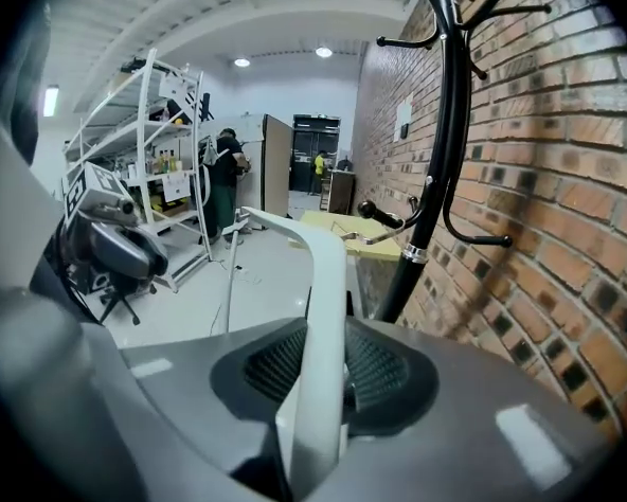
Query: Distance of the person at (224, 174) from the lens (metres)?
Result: 1.724 m
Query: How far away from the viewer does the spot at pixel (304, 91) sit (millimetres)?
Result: 3769 mm
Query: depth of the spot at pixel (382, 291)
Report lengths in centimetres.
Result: 100.2 cm
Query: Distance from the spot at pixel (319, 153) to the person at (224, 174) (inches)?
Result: 155.6 in
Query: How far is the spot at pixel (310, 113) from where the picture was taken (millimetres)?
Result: 4125 mm
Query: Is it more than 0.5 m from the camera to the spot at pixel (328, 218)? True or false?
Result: true
